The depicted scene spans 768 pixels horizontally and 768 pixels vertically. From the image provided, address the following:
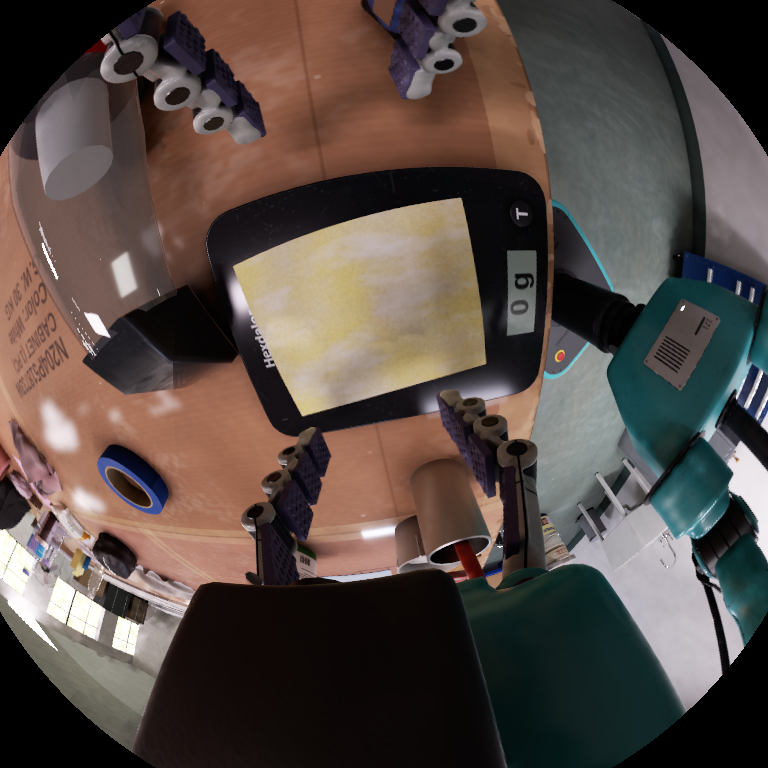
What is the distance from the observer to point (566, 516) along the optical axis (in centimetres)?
219.4

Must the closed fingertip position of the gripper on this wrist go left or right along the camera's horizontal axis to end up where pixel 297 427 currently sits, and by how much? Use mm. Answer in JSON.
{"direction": "left", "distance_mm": 65}

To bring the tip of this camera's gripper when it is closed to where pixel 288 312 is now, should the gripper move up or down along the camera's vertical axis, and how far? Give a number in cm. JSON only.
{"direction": "up", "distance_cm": 7.3}

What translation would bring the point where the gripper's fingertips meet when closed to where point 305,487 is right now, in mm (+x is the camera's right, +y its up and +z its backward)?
(-36, -19, 29)

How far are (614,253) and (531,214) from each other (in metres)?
1.350

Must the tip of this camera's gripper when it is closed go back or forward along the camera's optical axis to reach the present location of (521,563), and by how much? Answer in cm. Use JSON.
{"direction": "back", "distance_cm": 9.7}

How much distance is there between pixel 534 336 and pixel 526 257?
0.060 m

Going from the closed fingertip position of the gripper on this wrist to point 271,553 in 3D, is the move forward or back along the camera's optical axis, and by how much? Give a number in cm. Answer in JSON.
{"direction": "back", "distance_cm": 7.9}

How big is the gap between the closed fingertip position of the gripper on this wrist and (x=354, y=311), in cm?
7.6

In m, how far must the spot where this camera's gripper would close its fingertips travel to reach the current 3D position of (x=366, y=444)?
0.095

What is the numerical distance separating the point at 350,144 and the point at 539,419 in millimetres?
1525

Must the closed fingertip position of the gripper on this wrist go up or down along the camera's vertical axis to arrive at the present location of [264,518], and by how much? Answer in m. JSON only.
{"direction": "down", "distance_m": 0.019}

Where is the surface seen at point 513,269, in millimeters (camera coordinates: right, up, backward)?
(84, 75, -151)

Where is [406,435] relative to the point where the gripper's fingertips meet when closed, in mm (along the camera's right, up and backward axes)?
(21, -16, -90)

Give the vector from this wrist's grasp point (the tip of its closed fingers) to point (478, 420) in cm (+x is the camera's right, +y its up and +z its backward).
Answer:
(4.2, 1.5, 3.6)

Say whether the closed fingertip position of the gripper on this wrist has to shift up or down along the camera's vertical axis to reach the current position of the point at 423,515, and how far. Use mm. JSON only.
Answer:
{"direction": "down", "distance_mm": 88}

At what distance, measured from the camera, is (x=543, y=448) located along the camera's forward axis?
1456mm

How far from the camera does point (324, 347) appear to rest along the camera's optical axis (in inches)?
6.54

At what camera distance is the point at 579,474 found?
1745 mm

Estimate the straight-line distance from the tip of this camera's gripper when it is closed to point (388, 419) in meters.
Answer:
0.056
